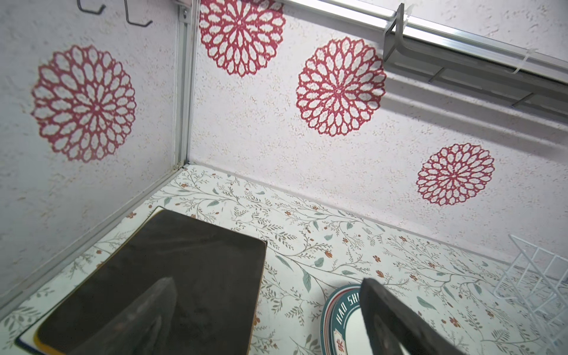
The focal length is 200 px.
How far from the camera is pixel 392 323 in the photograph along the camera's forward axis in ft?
0.254

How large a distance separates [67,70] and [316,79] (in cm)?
45.6

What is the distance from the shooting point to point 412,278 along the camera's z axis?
16.17 inches

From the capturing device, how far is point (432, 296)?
384mm

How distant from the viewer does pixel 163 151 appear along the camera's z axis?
21.35 inches

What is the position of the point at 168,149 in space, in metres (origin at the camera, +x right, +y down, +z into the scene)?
(-0.280, -0.070, 0.563)

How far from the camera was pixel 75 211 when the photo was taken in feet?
1.110

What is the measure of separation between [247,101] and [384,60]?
317 mm

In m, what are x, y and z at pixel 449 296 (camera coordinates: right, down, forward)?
(0.364, 0.224, 0.395)

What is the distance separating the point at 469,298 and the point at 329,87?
0.513 meters

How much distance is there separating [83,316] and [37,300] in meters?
0.082

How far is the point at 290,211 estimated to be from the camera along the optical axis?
0.498 metres

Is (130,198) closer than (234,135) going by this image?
Yes

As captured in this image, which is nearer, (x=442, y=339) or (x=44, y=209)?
(x=442, y=339)

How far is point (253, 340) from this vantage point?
25.5cm

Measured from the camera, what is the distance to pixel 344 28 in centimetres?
43.6

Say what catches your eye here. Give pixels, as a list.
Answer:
- white wire dish rack (537, 277)

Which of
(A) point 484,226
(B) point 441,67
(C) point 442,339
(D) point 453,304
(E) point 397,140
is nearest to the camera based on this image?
(C) point 442,339
